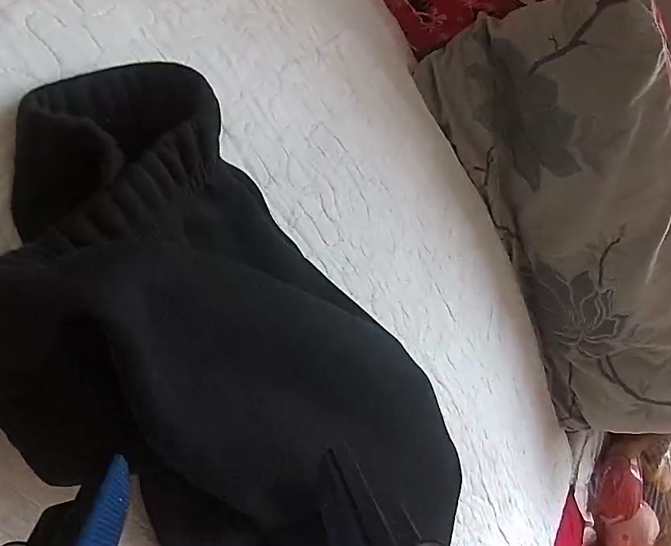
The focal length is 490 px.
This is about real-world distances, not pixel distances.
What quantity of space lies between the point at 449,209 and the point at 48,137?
1.161ft

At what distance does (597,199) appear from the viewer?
18.52 inches

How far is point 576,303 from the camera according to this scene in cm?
57.4

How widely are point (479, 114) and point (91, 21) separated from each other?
0.40 m

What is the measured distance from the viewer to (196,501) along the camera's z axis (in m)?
0.17

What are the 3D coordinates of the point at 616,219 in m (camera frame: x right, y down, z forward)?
(0.313, -0.067, 0.475)

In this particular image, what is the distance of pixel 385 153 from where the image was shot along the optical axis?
0.35m

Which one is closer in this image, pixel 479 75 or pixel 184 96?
pixel 184 96

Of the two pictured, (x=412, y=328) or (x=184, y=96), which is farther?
(x=412, y=328)

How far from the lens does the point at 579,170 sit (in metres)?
0.46

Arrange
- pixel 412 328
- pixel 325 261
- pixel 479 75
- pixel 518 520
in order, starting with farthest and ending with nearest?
1. pixel 518 520
2. pixel 479 75
3. pixel 412 328
4. pixel 325 261

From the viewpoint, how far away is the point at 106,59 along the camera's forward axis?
174mm

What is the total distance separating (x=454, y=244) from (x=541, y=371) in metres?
0.33

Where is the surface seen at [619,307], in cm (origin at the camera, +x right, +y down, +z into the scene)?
(36.1, 3.0, 54.0)

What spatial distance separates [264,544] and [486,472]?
306 millimetres

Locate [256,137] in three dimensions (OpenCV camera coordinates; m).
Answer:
(-0.038, -0.069, 0.241)

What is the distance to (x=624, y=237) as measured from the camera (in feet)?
1.59

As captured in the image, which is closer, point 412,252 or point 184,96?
point 184,96

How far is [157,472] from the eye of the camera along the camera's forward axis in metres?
0.16

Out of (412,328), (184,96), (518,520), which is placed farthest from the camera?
(518,520)

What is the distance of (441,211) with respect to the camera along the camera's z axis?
1.362ft

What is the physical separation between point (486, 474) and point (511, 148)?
33.1 cm

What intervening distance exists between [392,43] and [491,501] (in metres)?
0.46
